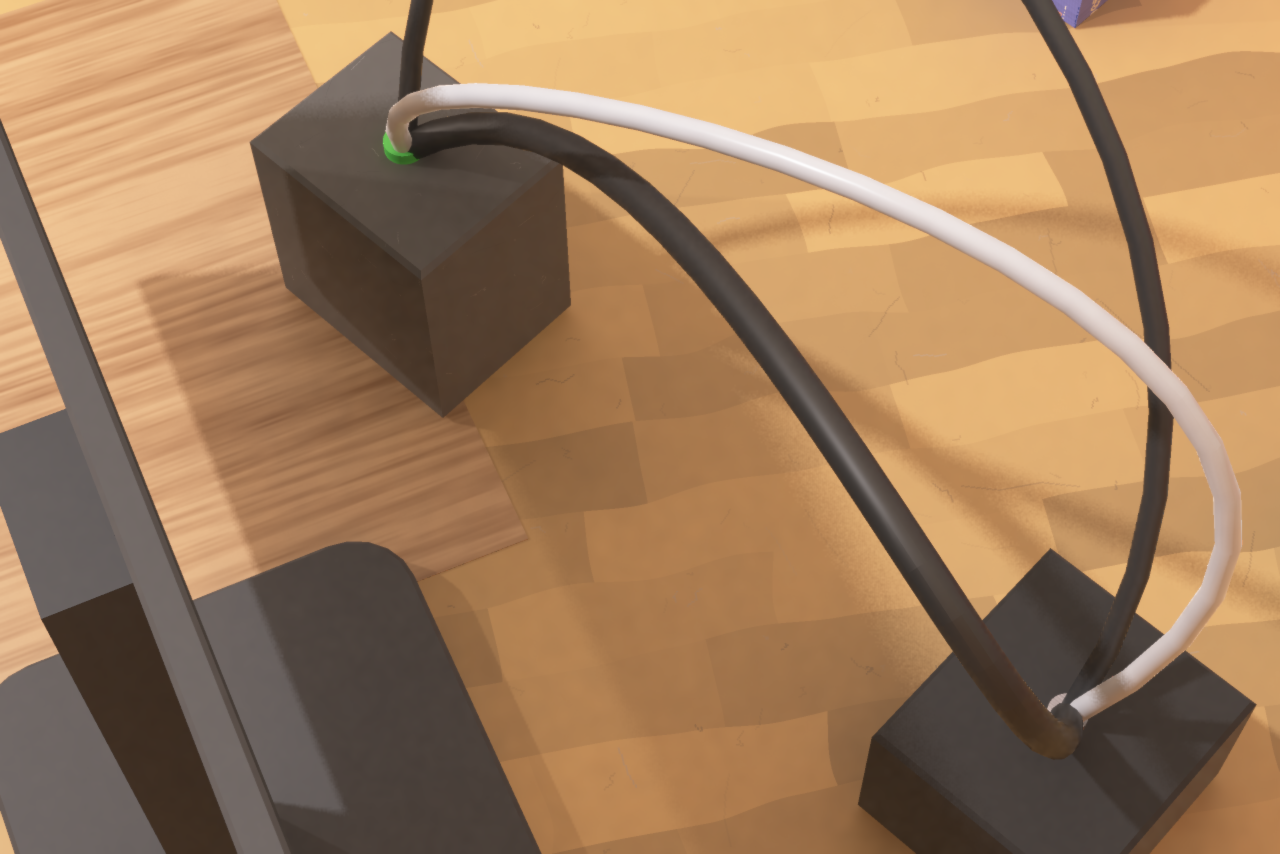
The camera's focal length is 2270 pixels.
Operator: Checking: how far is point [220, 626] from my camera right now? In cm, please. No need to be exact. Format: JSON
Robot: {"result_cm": 85}
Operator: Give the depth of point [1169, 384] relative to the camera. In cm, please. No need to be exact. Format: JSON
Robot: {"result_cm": 63}
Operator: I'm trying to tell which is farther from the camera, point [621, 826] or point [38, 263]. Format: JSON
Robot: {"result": "point [621, 826]"}
